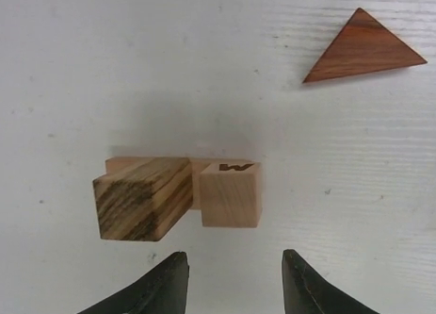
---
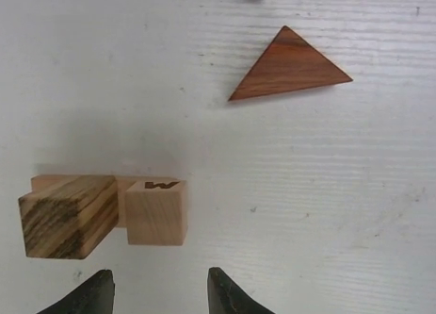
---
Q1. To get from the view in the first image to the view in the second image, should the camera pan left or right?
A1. right

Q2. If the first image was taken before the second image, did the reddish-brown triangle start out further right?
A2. yes

